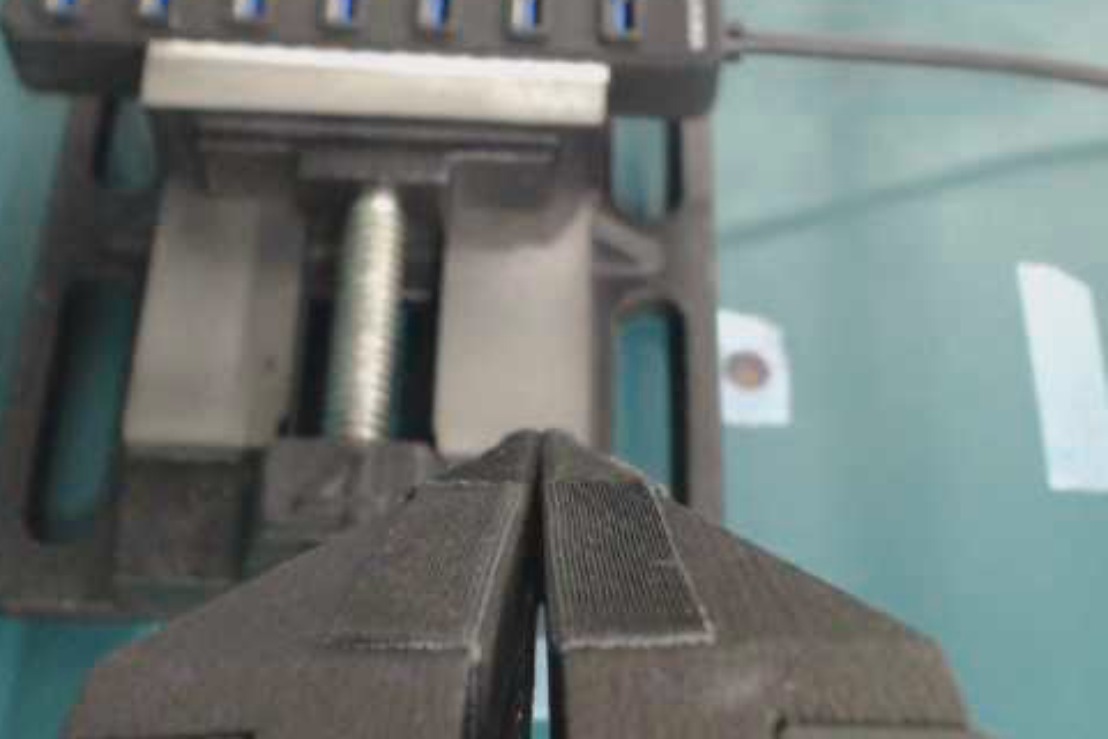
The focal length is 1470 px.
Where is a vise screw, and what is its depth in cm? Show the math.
Location: (369, 318)
Endpoints: (336, 311), (398, 316)
Size in pixels = sqrt((398 - 336)^2 + (316 - 311)^2) = 62 px
Physical size ≈ 1.2 cm
Distance from the camera = focal length * physical size / size in pixels = 1470 * 1.2 / 62 = 28.5 cm
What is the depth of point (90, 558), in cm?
29.8
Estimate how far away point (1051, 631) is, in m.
0.317
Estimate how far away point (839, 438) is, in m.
0.336
